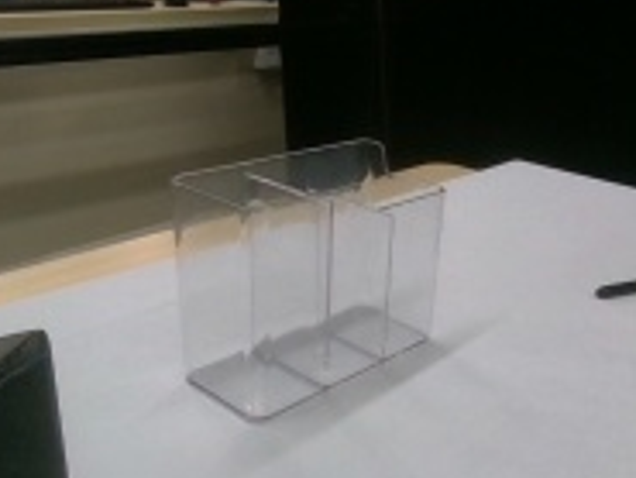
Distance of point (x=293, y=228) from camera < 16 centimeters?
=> nope
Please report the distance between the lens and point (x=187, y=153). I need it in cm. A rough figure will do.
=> It's roughly 185 centimeters from the lens.
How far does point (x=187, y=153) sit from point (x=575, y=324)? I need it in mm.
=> Approximately 1515 millimeters.
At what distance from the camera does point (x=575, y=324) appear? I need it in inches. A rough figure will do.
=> I'd estimate 17 inches.
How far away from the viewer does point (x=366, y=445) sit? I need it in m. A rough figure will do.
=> That's 0.31 meters.
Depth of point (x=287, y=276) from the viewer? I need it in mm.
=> 315 millimeters, roughly.
